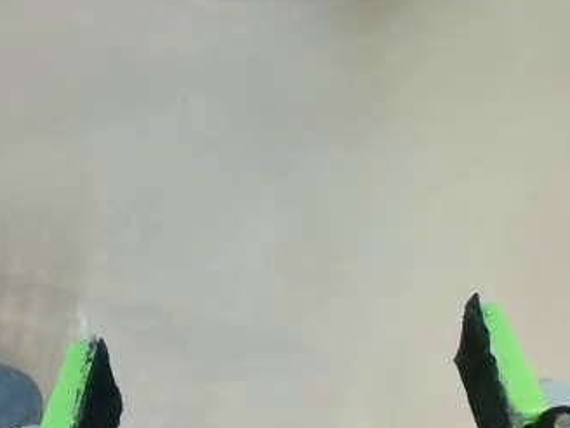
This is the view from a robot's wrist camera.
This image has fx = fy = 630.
Estimate the distance from the camera to pixel (480,240). [cm] Roughly is fine. Tell me briefly.
It's about 32 cm away.
What distance is pixel (357,180) from the camera at? [cm] Roughly is fine. Tell me briefly.
About 32 cm from the camera.
What is the distance between pixel (518,421) and pixel (480,240), measured point to point? [cm] Roughly is fine. Tell me briefly.
It comes to 23 cm.
Could you estimate how far pixel (32,263) is from the camera? [cm] Roughly is fine. Tell me briefly.
About 32 cm from the camera.
